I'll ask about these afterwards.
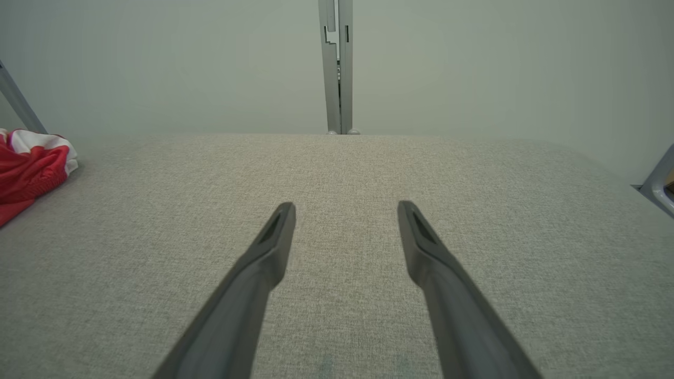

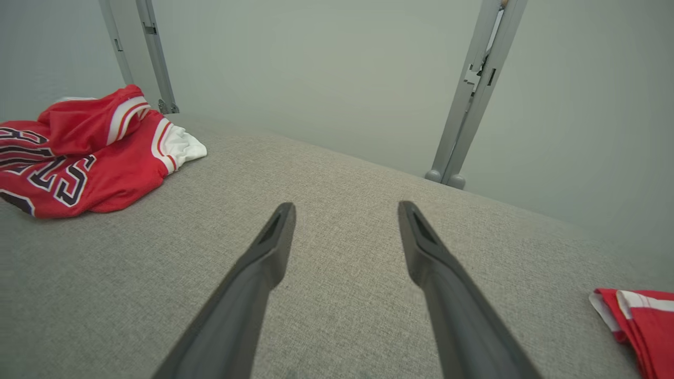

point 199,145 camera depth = 35.9 centimetres
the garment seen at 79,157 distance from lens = 25.0 centimetres
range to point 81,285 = 18.7 centimetres
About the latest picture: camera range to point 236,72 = 69.9 centimetres
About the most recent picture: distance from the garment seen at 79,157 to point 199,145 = 13.1 centimetres
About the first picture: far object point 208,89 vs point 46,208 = Point 208,89
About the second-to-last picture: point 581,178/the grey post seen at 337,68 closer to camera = Point 581,178
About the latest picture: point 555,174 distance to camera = 52.2 centimetres
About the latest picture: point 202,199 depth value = 27.3 centimetres
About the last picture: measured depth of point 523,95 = 48.7 centimetres
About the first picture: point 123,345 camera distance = 15.5 centimetres
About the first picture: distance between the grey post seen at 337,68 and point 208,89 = 31.9 centimetres
